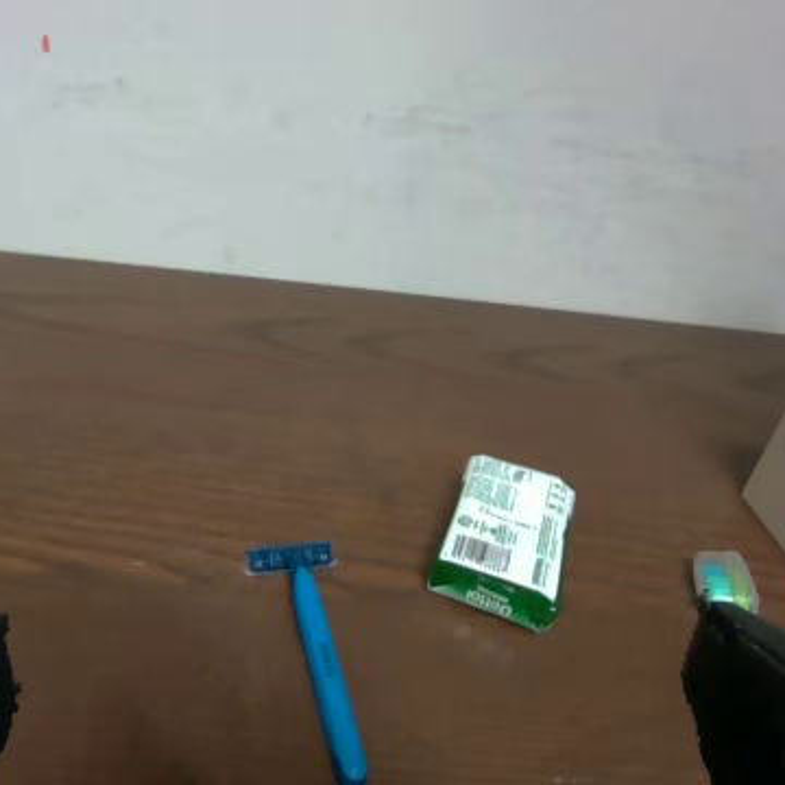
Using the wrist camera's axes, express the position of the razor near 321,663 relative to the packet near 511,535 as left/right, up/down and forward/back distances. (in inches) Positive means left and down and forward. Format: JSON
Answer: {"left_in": 3.4, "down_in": 1.5, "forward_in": -2.2}
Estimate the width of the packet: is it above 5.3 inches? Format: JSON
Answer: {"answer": false}
